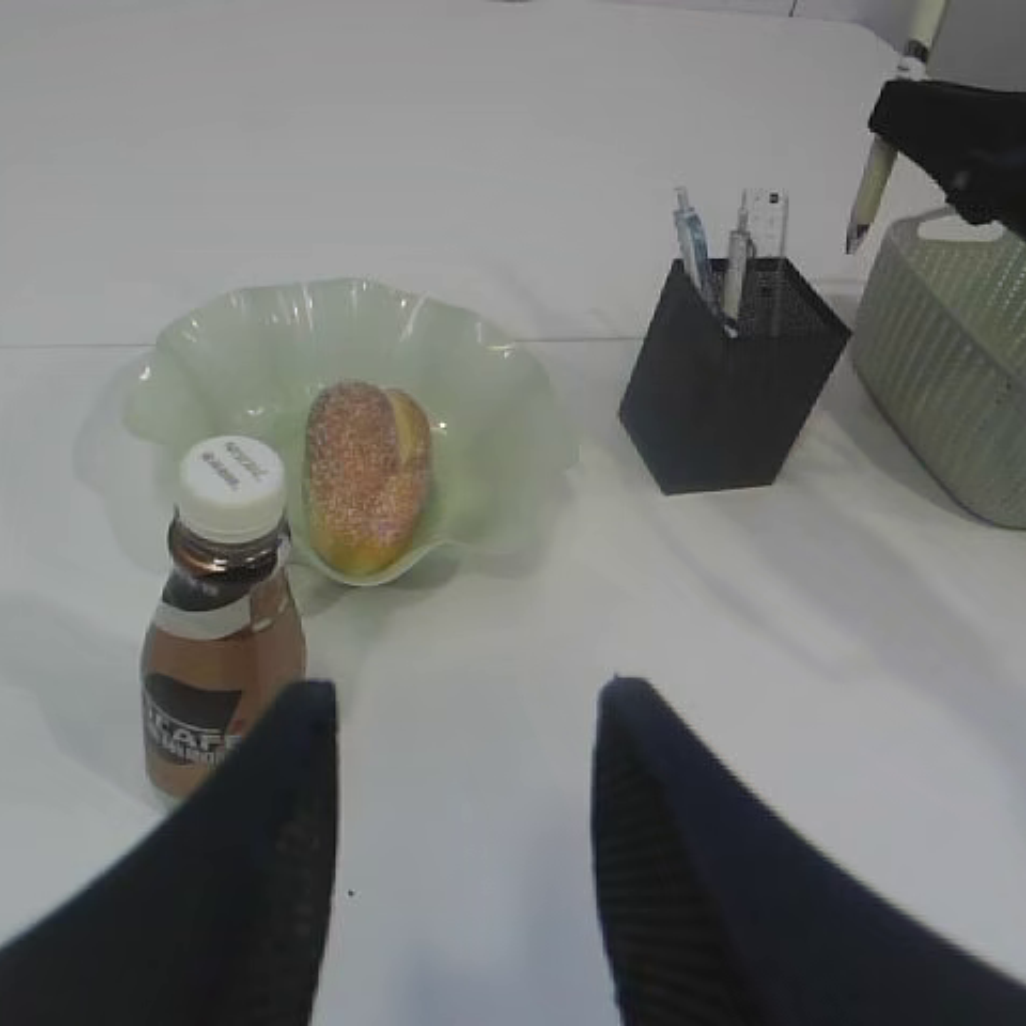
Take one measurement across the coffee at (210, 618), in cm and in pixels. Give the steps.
Physical size ≈ 4.8 cm
Endpoints: (152, 618), (300, 618)
Size in the image = 300 - 152 = 148 px
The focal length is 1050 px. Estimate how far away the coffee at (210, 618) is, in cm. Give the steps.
Depth = focal length · physical size / size in the image = 1050 · 4.8 / 148 = 34.1 cm
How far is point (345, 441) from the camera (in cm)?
48.3
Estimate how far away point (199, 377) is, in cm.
54.0
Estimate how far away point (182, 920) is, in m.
0.073
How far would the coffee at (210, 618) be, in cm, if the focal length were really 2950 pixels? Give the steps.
Depth = focal length · physical size / size in the image = 2950 · 4.8 / 148 = 95.7 cm
